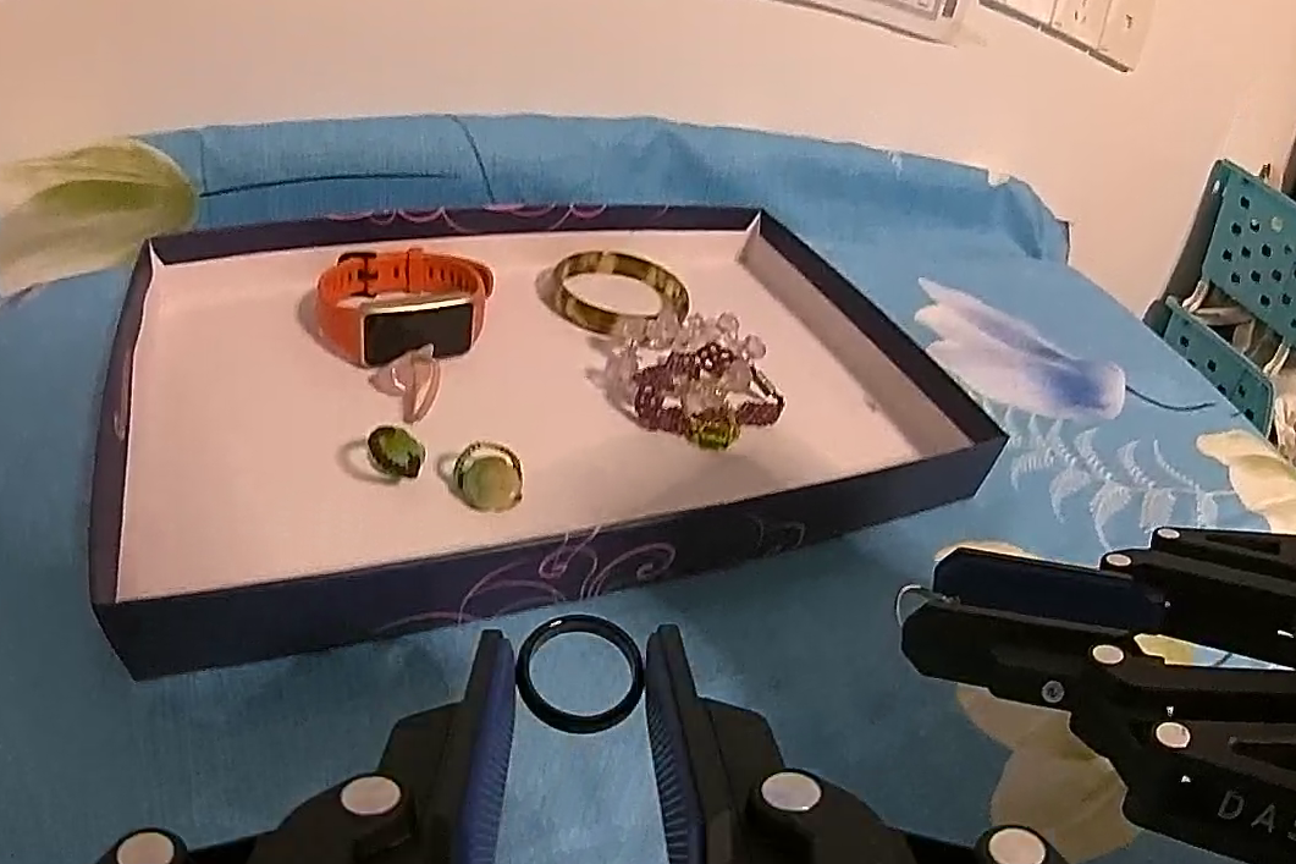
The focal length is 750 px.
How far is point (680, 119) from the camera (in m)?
0.423
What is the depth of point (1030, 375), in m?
0.338
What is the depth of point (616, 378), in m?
0.283
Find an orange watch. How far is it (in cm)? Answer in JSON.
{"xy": [381, 303], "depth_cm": 25.3}
